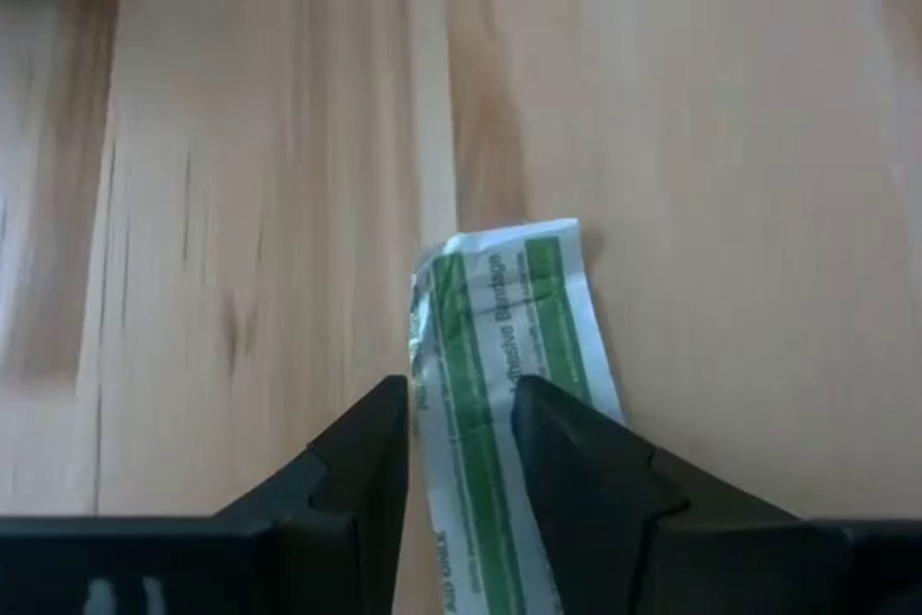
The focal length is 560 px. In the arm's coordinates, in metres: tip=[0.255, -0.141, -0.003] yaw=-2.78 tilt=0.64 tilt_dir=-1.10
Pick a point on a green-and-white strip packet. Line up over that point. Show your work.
Green-and-white strip packet: pixel (511, 349)
Going straight down, the gripper lands at: (472, 410)
Gap right in the picture ≈ 0.007 m
Gap up in the picture ≈ 0.008 m
Picture right, in the arm's axes = (cos(yaw), sin(yaw)) = (cos(-2.78), sin(-2.78)) = (-0.935, -0.354)
Picture up, in the arm's axes = (-sin(yaw), cos(yaw)) = (0.354, -0.935)
Move = gap right × picture right + gap up × picture up = 0.007 × (-0.935, -0.354) + 0.008 × (0.354, -0.935) = (-0.004, -0.010) m
Target = tip + move = (0.255, -0.141) + (-0.004, -0.010) = (0.251, -0.151) m
Distance to move = √((-0.004)² + (-0.010)²) = 0.011 m
Lined up to begin with (within 0.02 m)? 0.011 < 0.02, so yes
